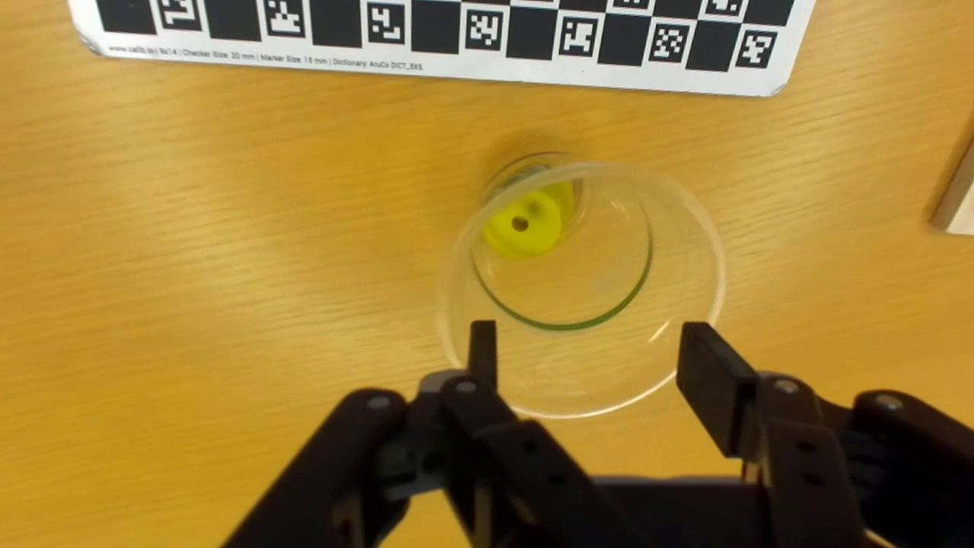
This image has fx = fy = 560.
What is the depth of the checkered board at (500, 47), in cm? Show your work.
Physical size ≈ 29.6 cm
Endpoints: (89, 47), (798, 47)
Size in pixels = 798 - 89 = 709 px
Depth = focal length × physical size / size in pixels = 560 × 29.6 / 709 = 23.4 cm
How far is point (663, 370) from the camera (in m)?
0.340
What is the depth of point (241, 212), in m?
0.268
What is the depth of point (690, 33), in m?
0.239
